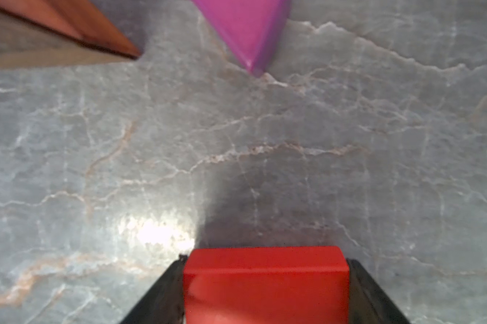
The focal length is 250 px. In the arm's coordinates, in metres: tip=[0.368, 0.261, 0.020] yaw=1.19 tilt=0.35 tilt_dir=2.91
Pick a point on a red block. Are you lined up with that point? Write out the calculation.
Red block: at (264, 297)
Where the gripper would land: (262, 279)
Gap right in the image ≈ 0.001 m
Gap up in the image ≈ -0.001 m
Image right, in the arm's axes = (cos(yaw), sin(yaw)) = (cos(1.19), sin(1.19)) = (0.372, 0.928)
Image up, in the arm's axes = (-sin(yaw), cos(yaw)) = (-0.928, 0.372)
Move = gap right · image right + gap up · image up = 0.001 · (0.372, 0.928) + (-0.001) · (-0.928, 0.372) = (0.001, 0.001) m
Goal = tip + move = (0.368, 0.261) + (0.001, 0.001) = (0.369, 0.262) m
Distance to move = √(0.001² + 0.001²) = 0.001 m
Lined up (within 0.02 m)? 0.001 < 0.02, so yes
